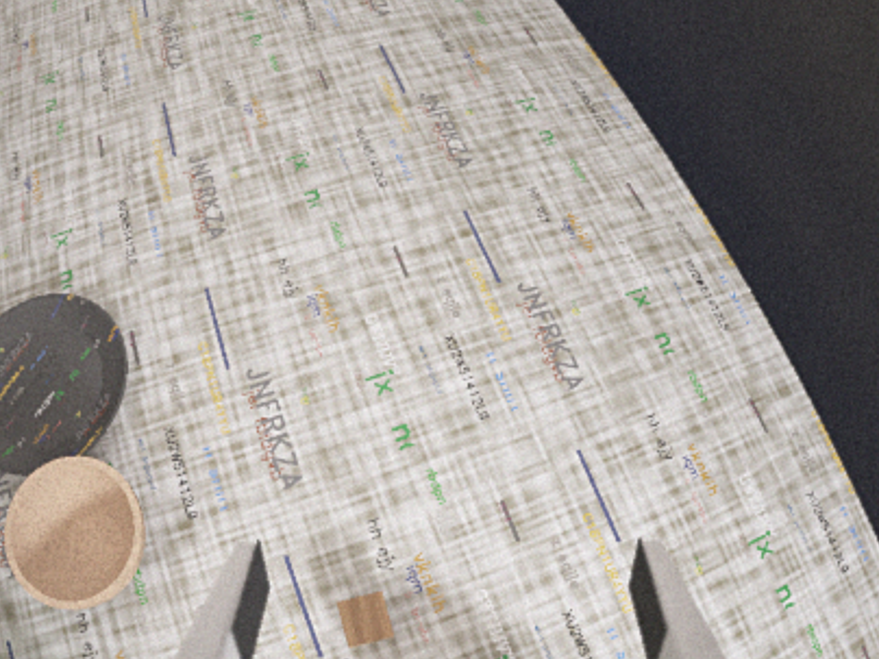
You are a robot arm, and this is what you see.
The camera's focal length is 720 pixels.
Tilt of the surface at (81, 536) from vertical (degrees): 88
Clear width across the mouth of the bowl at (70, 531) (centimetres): 8
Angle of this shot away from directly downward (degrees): 27
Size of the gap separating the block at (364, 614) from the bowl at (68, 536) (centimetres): 11
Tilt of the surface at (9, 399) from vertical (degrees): 90
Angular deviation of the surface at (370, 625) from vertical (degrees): 90
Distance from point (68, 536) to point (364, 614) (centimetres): 20
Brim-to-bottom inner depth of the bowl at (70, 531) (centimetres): 4
